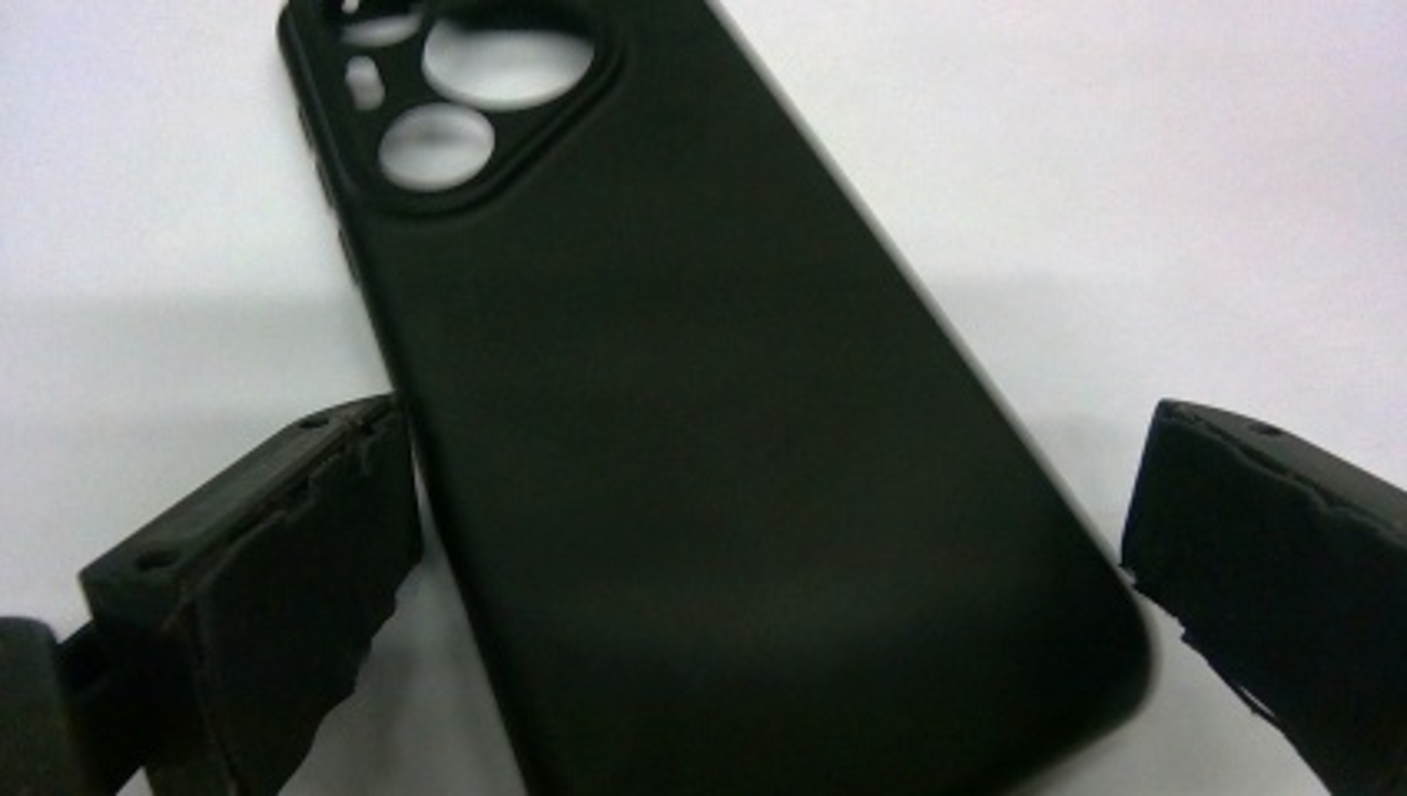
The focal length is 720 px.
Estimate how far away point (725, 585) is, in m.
0.088
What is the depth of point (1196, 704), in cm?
9.4
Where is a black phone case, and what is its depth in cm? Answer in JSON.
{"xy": [698, 412], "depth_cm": 9.8}
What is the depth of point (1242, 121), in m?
0.145
